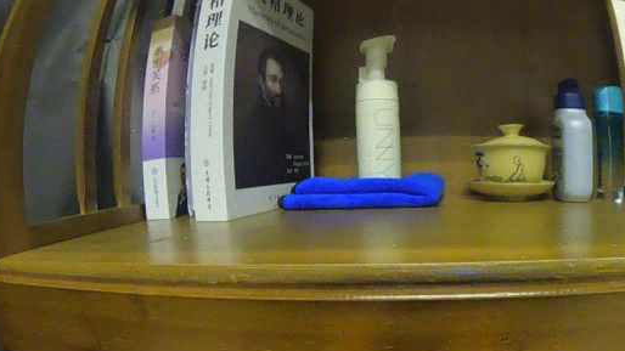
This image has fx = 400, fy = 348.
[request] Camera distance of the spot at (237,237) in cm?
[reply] 22.1
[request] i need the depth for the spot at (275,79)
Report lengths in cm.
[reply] 38.4
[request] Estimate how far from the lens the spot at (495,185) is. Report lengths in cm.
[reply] 33.4
